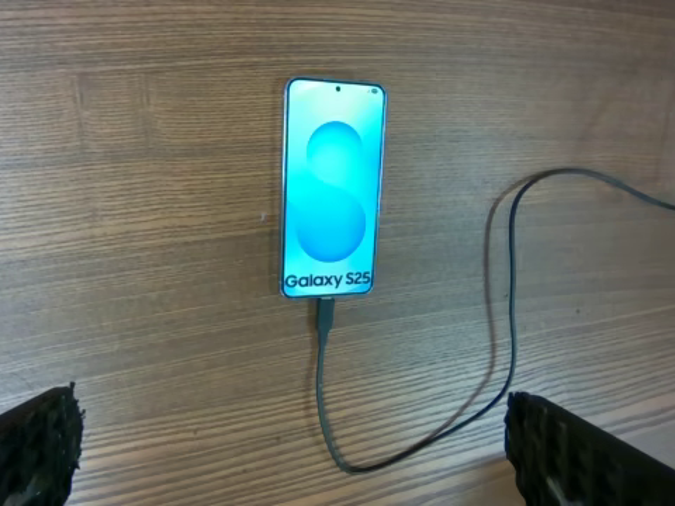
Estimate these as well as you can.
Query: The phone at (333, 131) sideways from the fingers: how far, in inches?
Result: 0.8 inches to the right.
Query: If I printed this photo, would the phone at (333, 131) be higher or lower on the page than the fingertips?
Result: Higher.
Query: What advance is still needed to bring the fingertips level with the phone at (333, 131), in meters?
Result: Approx. 0.235 meters.
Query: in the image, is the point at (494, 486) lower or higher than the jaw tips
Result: Lower.
